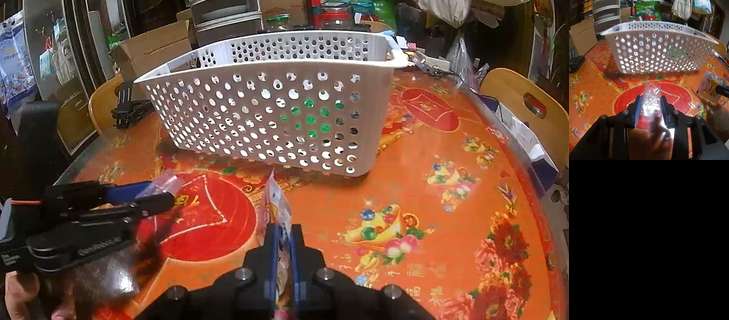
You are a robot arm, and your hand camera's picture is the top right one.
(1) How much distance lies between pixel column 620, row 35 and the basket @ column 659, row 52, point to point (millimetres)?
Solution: ~84mm
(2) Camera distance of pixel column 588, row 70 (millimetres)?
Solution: ~220mm
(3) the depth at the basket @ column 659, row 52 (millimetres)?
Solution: ~150mm
